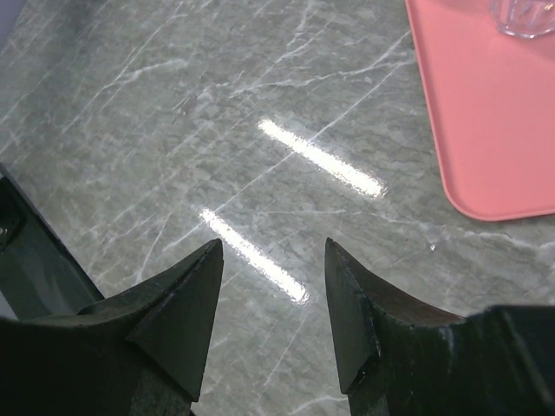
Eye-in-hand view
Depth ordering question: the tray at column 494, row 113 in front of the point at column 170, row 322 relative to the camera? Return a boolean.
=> False
